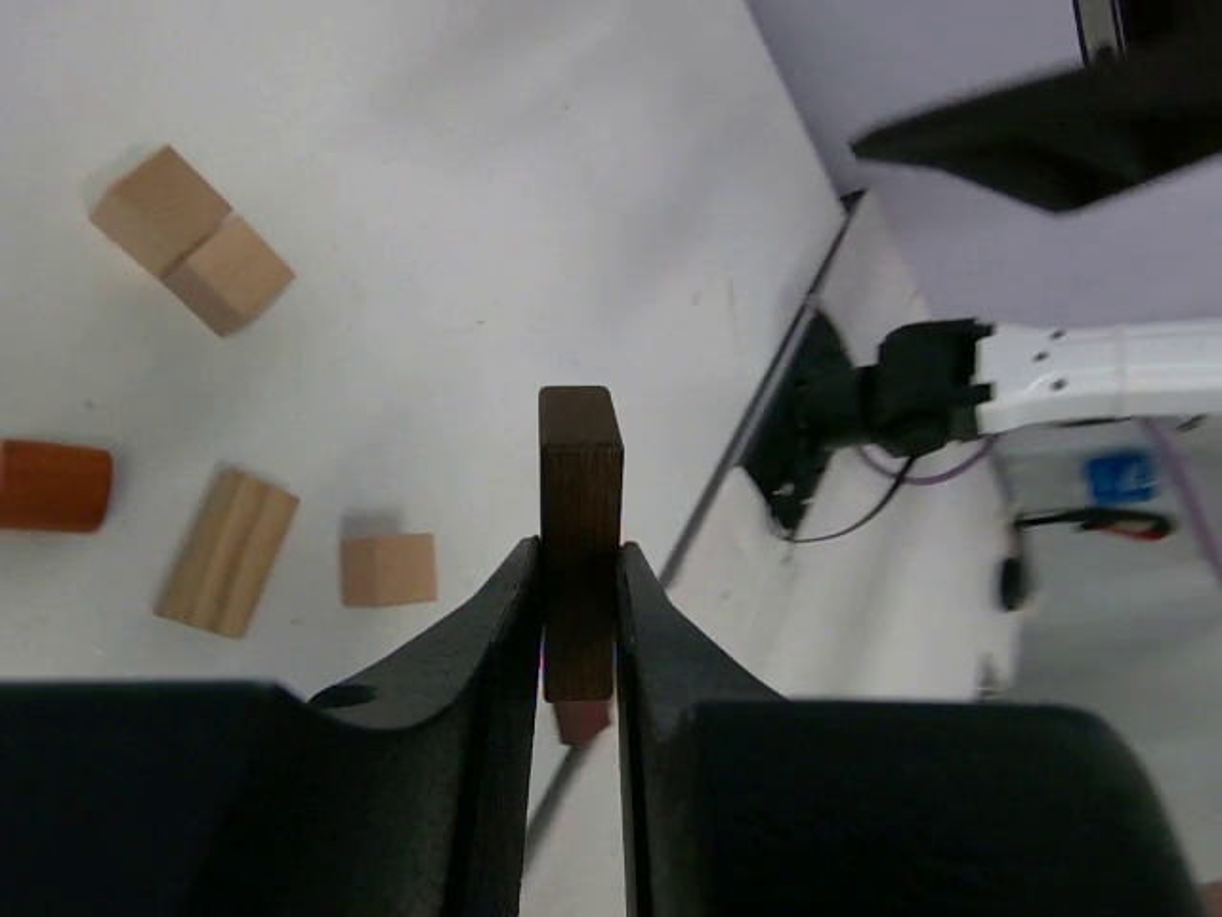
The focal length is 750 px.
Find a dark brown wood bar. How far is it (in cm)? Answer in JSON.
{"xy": [583, 518], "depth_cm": 13.6}
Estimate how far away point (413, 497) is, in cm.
35.9
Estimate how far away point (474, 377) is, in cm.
39.2
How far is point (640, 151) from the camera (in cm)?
51.0
